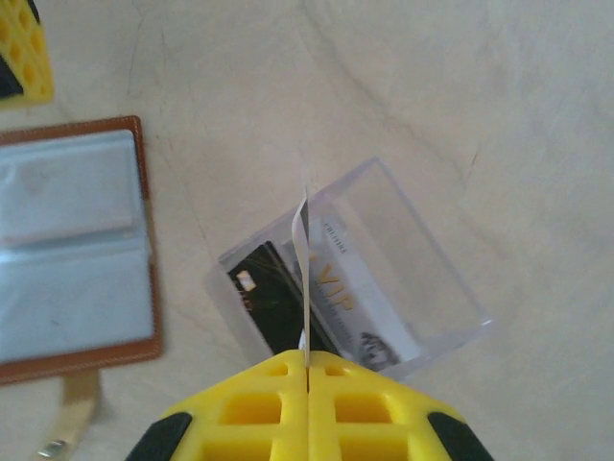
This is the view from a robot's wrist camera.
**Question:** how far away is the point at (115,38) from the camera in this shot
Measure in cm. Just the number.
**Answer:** 27

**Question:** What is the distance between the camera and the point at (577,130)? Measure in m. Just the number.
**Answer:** 0.27

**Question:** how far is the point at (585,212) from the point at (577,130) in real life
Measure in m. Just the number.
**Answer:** 0.06

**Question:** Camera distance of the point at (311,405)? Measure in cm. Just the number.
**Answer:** 7

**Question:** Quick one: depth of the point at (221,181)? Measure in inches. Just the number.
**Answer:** 10

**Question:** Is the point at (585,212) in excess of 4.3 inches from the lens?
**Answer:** yep

